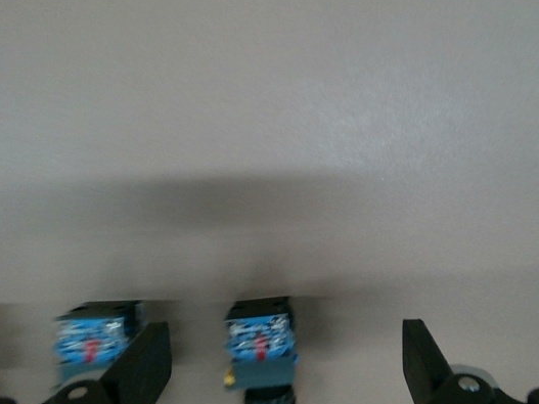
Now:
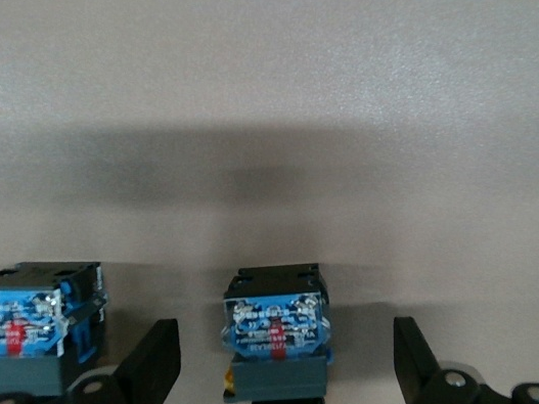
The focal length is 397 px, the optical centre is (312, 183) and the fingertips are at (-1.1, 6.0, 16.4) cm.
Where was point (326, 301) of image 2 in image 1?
[291, 319]
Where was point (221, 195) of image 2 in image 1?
[228, 236]
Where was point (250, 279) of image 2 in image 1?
[241, 308]
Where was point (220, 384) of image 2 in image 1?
[224, 378]
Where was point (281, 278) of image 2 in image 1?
[262, 306]
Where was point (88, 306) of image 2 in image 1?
[135, 329]
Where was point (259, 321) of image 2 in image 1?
[247, 334]
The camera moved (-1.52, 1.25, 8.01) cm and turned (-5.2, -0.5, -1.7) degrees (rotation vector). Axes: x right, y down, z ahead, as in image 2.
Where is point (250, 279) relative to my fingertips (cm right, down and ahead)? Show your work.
In image 1: (241, 308)
Lens distortion: small, but the shift is too small to rely on once the turn is undone
Depth ≈ 15.1 cm
Right of the camera = (x − centre x) × depth / focal length = (250 − 312) × 15.1 / 397 = -2.4 cm
Down from the camera = (y − centre y) × depth / focal length = (279 − 183) × 15.1 / 397 = 3.7 cm
From the fingertips = (right, down, depth) − fingertips = (-2.4, 3.7, 15.1) − (-1.1, 6.0, 16.4) = (-1.3, -2.3, -1.3) cm
Between the fingers? no
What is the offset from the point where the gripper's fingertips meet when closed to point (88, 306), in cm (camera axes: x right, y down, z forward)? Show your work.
In image 1: (135, 329)
Lens distortion: small
With the camera's turn undone = (135, 329) rotated by (5.2, 0.5, 1.7) degrees = (140, 284)
Shift in x = 140 − 88 = 52 px
Pixels from centre = 140 − 312 = -172 px
Depth = (focal length × move right − pixels from centre × move ahead) / shift = (397 × (-1.52) − (-172) × 8.01) / 52 = (-603.44 − (-1377.72)) / 52 = 774.28 / 52 = 14.9 cm
Right of the camera = (x − centre x) × depth / focal length = (88 − 312) × 14.9 / 397 = -8.4 cm
Down from the camera = (y − centre y) × depth / focal length = (306 − 183) × 14.9 / 397 = 4.6 cm
From the fingertips = (right, down, depth) − fingertips = (-8.4, 4.6, 14.9) − (-1.1, 6.0, 16.4) = (-7.3, -1.4, -1.5) cm
Between the fingers? no
